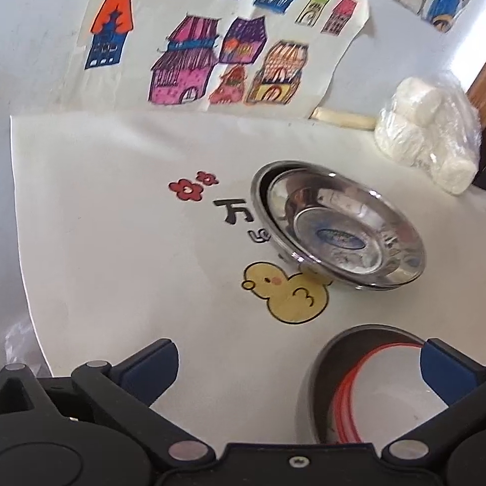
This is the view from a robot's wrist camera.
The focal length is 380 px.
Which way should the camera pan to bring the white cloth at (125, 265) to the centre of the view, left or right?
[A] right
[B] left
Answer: [B]
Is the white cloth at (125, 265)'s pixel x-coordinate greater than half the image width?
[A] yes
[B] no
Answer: [B]
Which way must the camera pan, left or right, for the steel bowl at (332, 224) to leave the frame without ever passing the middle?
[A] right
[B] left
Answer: [B]
